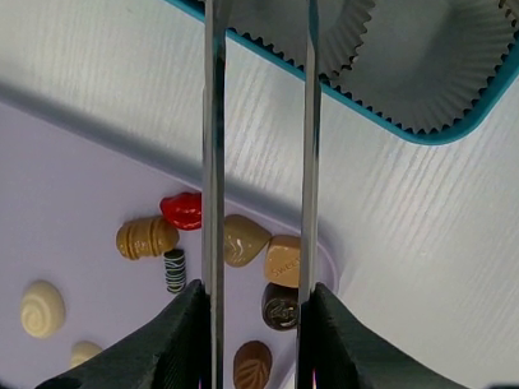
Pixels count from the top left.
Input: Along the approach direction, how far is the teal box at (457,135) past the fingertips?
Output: 6.5cm.
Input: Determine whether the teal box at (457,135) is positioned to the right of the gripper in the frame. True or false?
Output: True.
